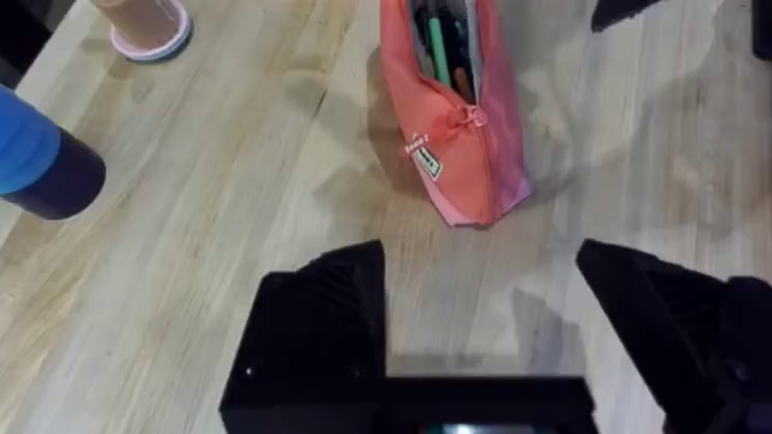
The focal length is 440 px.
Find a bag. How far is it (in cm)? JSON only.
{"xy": [462, 134], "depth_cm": 30.3}
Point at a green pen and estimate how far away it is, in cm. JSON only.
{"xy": [436, 25], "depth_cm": 38.3}
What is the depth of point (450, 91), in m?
0.306
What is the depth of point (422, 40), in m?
0.383
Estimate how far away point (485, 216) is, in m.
0.337
